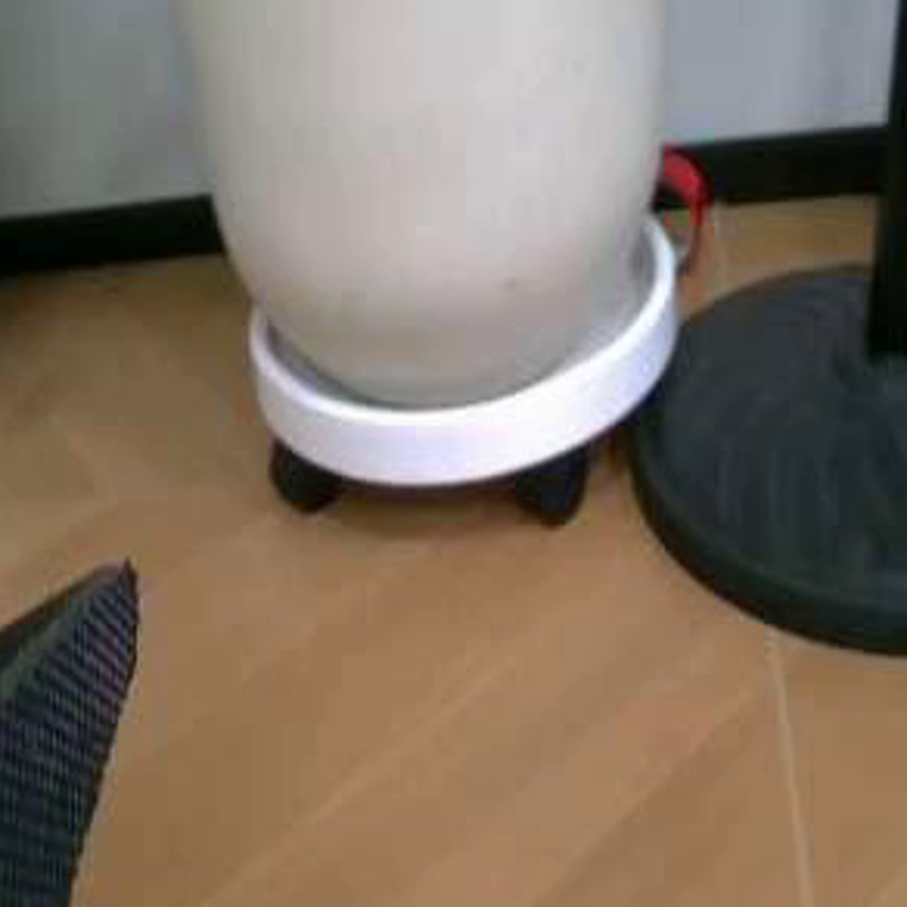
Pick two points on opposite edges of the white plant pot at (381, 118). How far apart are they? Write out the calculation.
Actual size ≈ 34.9 cm
Opposite edges: (200, 118), (656, 118)
Size in pixels = 656 − 200 = 456 px
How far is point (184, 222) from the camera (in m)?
1.319
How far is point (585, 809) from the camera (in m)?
0.670
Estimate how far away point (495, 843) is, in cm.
66.2
